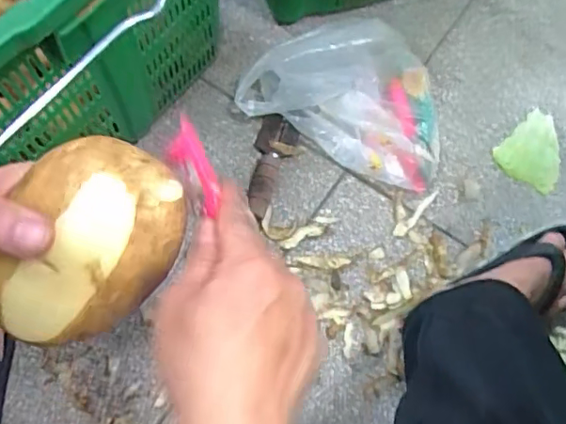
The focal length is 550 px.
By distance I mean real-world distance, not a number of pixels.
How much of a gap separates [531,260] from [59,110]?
0.59m

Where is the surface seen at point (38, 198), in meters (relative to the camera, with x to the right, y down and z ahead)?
(-0.124, -0.007, 0.283)

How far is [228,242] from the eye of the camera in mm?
306

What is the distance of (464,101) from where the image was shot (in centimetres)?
86.1

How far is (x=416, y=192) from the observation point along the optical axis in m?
0.80

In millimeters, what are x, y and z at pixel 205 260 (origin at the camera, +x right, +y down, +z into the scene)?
(-43, 27, 307)

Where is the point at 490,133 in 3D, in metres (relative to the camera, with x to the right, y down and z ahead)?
(0.327, -0.123, 0.850)

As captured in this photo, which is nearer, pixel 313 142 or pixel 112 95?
pixel 112 95

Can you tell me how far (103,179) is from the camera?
28.7 cm

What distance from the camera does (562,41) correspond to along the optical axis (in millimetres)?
923

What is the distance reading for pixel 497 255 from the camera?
762 millimetres

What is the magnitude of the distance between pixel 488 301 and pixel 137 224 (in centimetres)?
45.0

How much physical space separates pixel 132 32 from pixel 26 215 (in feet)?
1.33

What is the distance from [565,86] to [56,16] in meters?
0.76

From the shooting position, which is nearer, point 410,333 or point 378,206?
point 410,333

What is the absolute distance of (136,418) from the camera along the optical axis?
0.70 meters

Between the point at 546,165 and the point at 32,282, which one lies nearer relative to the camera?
the point at 32,282

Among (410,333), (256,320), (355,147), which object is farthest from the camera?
(355,147)

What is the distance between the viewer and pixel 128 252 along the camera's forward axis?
290 mm

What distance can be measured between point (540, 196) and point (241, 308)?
683mm

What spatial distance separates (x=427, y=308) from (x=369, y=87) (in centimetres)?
37.1

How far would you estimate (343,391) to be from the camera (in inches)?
28.13

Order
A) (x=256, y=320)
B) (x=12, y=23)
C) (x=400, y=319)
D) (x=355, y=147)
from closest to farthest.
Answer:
(x=256, y=320) < (x=12, y=23) < (x=400, y=319) < (x=355, y=147)
